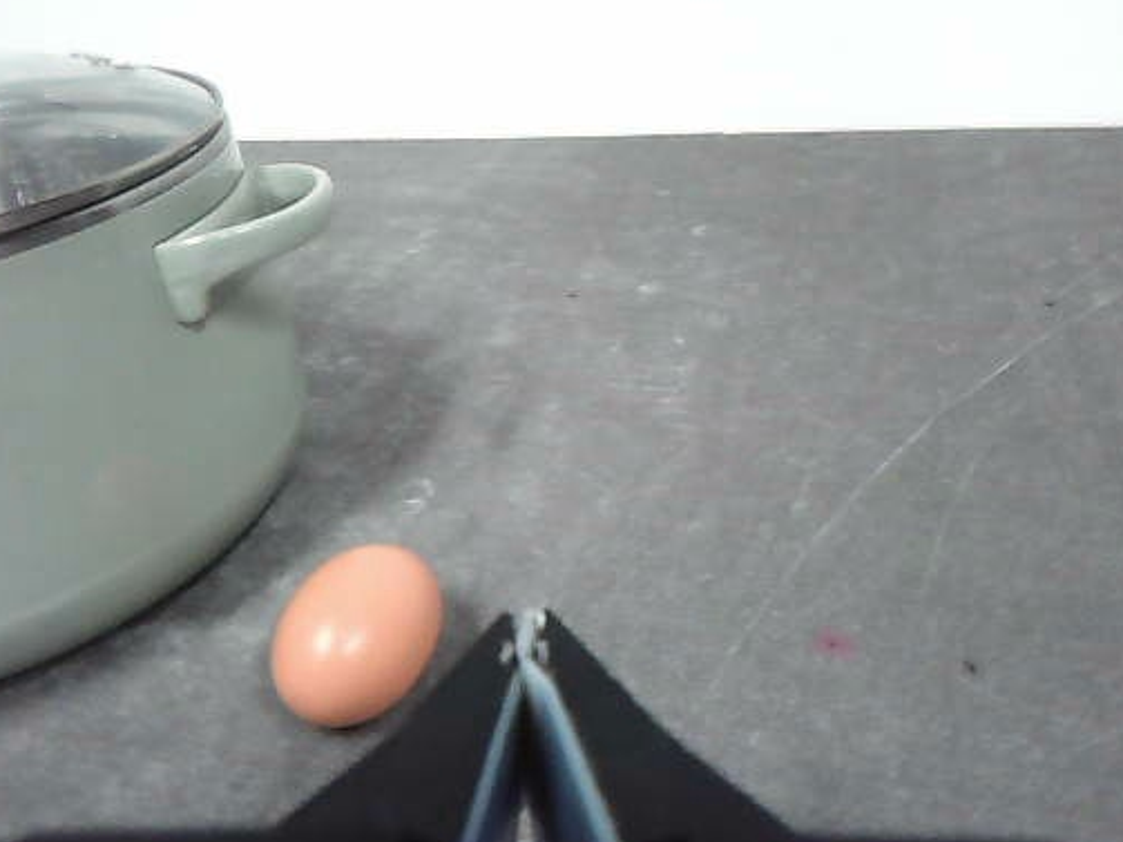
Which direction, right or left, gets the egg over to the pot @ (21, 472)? Left
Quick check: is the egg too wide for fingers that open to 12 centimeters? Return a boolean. False
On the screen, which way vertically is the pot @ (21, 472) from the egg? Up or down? Up
